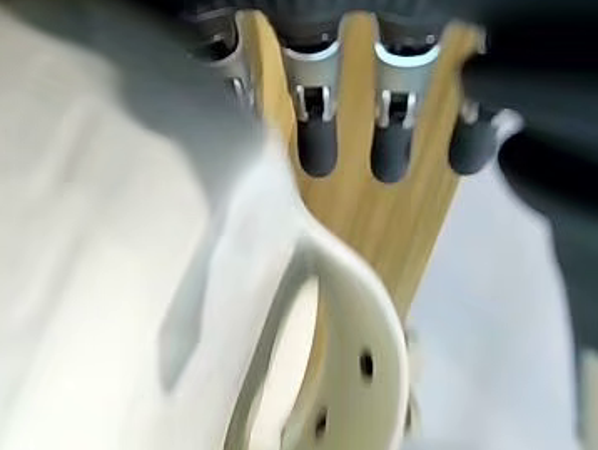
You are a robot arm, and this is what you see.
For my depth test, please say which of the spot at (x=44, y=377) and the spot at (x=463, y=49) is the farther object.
spot at (x=463, y=49)

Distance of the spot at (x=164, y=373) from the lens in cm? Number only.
9.8

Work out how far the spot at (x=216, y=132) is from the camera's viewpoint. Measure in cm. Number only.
9.4

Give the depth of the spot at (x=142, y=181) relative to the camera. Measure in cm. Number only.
8.8

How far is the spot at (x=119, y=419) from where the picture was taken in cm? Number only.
9.2

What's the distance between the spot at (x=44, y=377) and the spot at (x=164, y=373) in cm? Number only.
2.1

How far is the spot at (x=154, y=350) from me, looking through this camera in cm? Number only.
9.4

